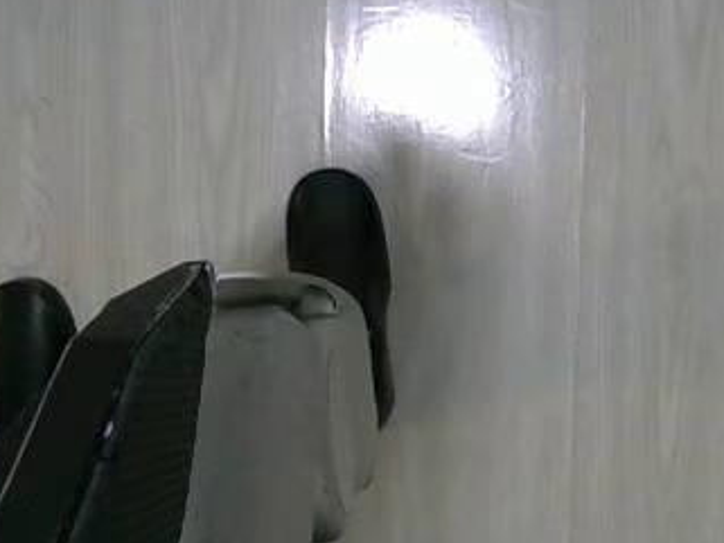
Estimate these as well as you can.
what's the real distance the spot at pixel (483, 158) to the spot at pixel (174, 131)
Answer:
22.6 cm
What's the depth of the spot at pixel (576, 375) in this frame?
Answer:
68.5 cm
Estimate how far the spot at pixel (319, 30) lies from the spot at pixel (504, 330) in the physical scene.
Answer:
25.8 cm
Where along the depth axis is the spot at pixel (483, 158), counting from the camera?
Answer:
66.1 cm
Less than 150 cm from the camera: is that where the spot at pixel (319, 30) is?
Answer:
Yes
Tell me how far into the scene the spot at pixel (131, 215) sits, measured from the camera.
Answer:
68.0 cm
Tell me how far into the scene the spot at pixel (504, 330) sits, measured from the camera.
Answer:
68.1 cm
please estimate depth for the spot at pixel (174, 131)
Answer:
66.6 cm
